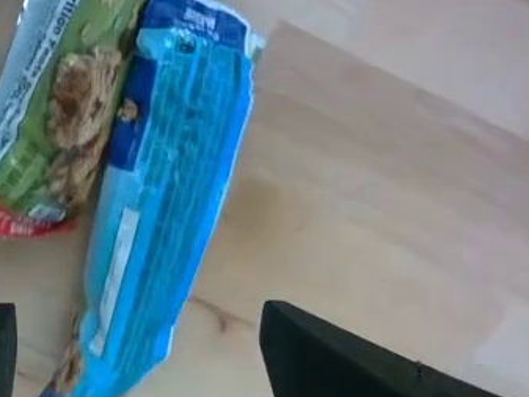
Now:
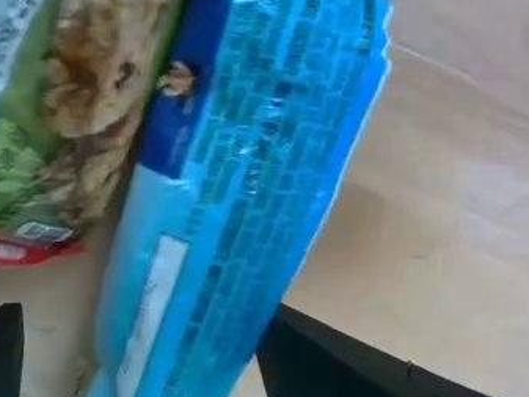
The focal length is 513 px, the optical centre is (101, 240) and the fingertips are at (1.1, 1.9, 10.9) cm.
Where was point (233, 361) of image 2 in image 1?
[177, 287]
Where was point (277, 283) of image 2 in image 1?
[200, 233]
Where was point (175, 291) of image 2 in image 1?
[134, 243]
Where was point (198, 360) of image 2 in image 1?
[152, 289]
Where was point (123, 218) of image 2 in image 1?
[99, 204]
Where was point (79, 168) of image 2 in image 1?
[70, 167]
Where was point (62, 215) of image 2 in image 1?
[59, 199]
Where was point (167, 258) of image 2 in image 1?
[127, 222]
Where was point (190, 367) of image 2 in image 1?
[147, 295]
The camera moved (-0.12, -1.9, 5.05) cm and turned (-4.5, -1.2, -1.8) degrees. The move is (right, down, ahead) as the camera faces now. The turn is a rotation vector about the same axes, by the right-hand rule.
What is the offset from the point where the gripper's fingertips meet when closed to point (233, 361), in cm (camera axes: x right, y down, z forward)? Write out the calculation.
In image 1: (177, 287)
Lens distortion: small
Without the rotation = (177, 287) rotated by (4.5, 1.2, 1.8) degrees = (187, 249)
Parallax in y = 249 - 361 = -112 px
Pixels from centre = 249 - 240 = 9 px
Depth = (focal length * move down - pixels from centre * move ahead) / parallax = (513 * (-1.9) - 9 * 5.05) / (-112) = (-974.7 - 45.45) / (-112) = -1020.15 / (-112) = 9.1 cm
Right of the camera = (x - centre x) * depth / focal length = (233 - 101) * 9.1 / 513 = 2.3 cm
Down from the camera = (y - centre y) * depth / focal length = (361 - 240) * 9.1 / 513 = 2.1 cm
From the fingertips = (right, down, depth) - fingertips = (2.3, 2.1, 9.1) - (1.1, 1.9, 10.9) = (1.2, 0.2, -1.8) cm
Would the fingertips close on that exact spot? yes
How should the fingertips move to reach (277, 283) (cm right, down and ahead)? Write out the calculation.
In image 1: (200, 233)
Lens distortion: small
Without the rotation = (200, 233) rotated by (4.5, 1.2, 1.8) degrees = (212, 196)
Parallax in y = 196 - 283 = -87 px
Pixels from centre = 196 - 240 = -44 px
Depth = (focal length * move down - pixels from centre * move ahead) / parallax = (513 * (-1.9) - (-44) * 5.05) / (-87) = (-974.7 - (-222.2)) / (-87) = -752.5 / (-87) = 8.6 cm
Right of the camera = (x - centre x) * depth / focal length = (277 - 101) * 8.6 / 513 = 3.0 cm
Down from the camera = (y - centre y) * depth / focal length = (283 - 240) * 8.6 / 513 = 0.7 cm
From the fingertips = (right, down, depth) - fingertips = (3.0, 0.7, 8.6) - (1.1, 1.9, 10.9) = (1.9, -1.2, -2.3) cm
Would the fingertips close on that exact spot? no
